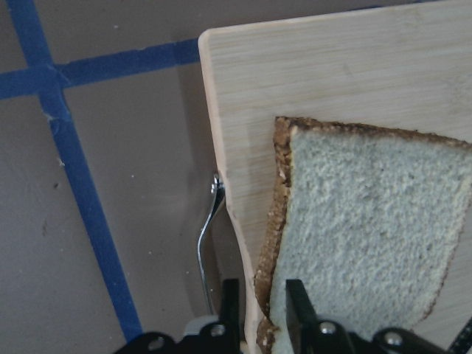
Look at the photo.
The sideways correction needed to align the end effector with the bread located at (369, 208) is 0.049 m right.
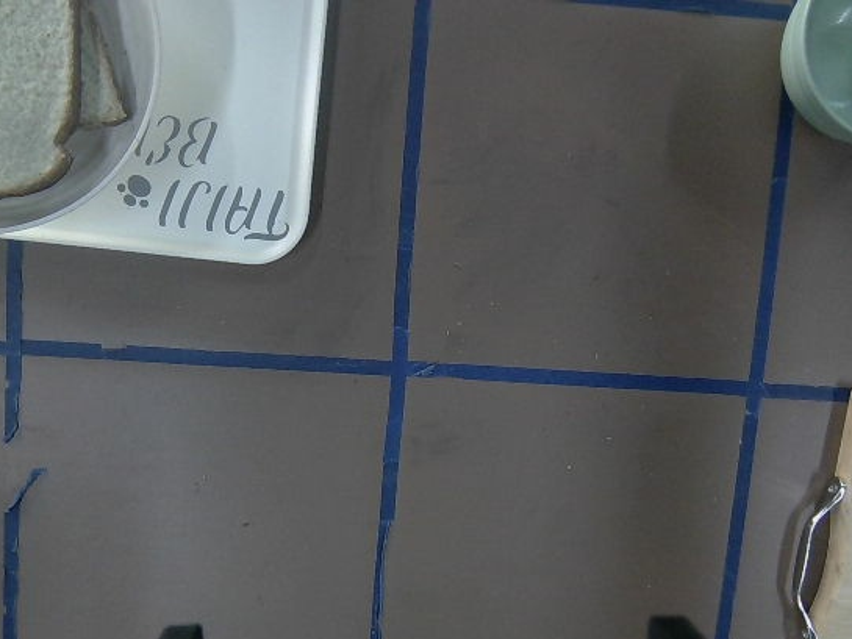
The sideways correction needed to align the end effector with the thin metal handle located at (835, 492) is 0.300 m right.
